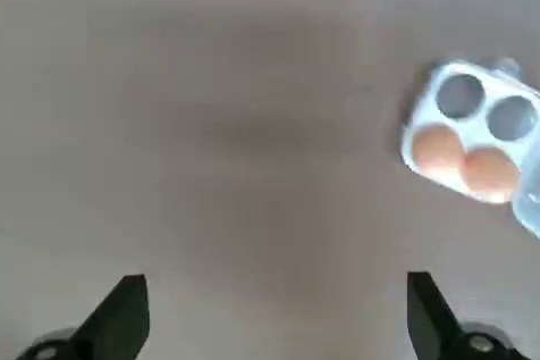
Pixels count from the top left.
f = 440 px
Question: Is the brown egg seen at (491, 175) beyond where the jaws end up after a 330 mm advance along their pointing direction?
Answer: No

Question: is the gripper right of the brown egg seen at (491, 175)
Answer: No

